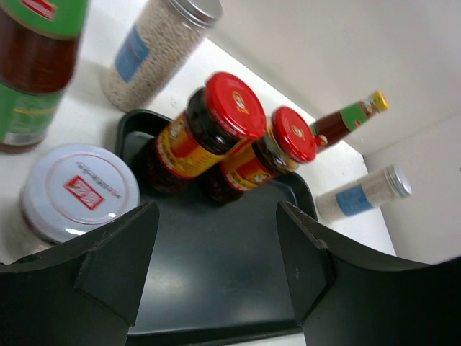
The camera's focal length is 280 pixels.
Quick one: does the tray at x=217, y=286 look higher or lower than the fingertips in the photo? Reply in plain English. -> In the photo, the tray at x=217, y=286 appears lower than the fingertips.
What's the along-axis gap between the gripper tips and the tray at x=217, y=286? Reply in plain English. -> 2.1 centimetres forward.
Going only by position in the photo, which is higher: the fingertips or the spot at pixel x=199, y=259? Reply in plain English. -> In the photo, the fingertips appear higher than the spot at pixel x=199, y=259.
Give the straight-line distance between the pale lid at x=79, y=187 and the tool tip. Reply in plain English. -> Looks like 7.9 centimetres.
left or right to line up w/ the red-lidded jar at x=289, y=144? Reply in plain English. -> From what I can see, right.
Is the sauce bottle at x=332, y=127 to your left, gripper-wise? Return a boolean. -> false
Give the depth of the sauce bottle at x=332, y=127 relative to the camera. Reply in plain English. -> It's 45.5 centimetres away.
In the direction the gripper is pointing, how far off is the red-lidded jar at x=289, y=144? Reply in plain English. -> Estimated 11.2 centimetres.
